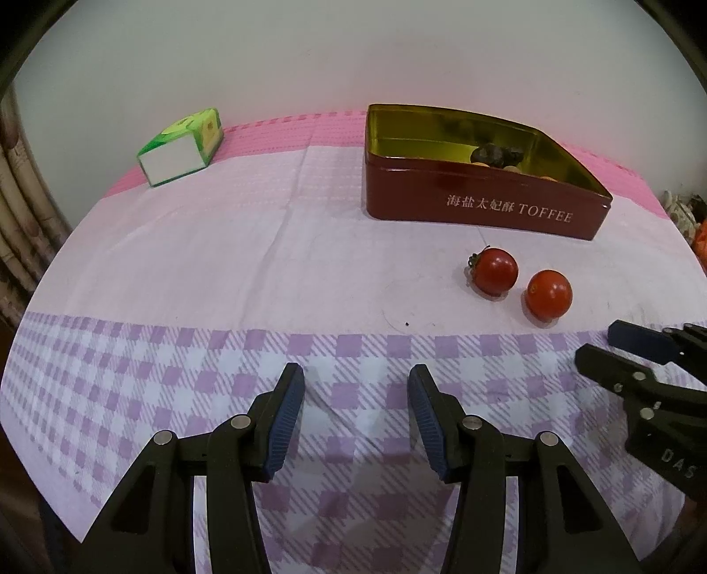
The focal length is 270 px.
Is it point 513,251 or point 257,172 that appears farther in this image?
point 257,172

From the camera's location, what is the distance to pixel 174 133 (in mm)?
245

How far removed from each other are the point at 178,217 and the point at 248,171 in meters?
0.093

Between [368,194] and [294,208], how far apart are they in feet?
0.212

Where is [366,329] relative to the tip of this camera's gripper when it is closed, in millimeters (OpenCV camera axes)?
(7, -18, 11)

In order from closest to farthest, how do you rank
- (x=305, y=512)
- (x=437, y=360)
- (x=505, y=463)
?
(x=505, y=463), (x=305, y=512), (x=437, y=360)

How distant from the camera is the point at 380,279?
162mm

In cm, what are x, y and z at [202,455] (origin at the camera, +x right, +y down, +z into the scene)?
(-4.6, 4.8, 6.3)

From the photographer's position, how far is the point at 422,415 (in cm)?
9.4

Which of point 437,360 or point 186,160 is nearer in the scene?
point 437,360

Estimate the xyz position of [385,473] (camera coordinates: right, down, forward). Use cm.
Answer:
(1.3, 7.5, 9.8)

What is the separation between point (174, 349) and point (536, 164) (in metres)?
0.434

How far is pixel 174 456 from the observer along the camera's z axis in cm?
5.6

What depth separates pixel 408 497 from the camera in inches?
3.57

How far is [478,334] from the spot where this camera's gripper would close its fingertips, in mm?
70

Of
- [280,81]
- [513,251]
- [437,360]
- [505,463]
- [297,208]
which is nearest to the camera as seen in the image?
[505,463]

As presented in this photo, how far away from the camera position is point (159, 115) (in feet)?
1.120

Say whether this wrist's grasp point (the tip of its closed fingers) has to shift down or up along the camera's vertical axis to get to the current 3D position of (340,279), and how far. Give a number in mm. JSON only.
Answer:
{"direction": "up", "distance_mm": 46}

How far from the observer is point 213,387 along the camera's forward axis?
12.3cm

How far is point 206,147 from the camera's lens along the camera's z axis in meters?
0.284

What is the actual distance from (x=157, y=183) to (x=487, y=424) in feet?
1.405

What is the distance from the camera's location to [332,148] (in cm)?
28.5

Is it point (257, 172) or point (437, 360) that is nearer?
point (437, 360)

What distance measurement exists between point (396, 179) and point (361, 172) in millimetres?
89

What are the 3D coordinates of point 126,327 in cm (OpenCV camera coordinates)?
(-16.8, 2.2, 14.6)

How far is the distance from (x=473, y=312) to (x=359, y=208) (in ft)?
0.391

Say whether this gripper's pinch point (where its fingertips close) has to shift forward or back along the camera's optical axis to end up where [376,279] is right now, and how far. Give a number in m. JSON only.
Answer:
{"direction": "forward", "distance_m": 0.032}
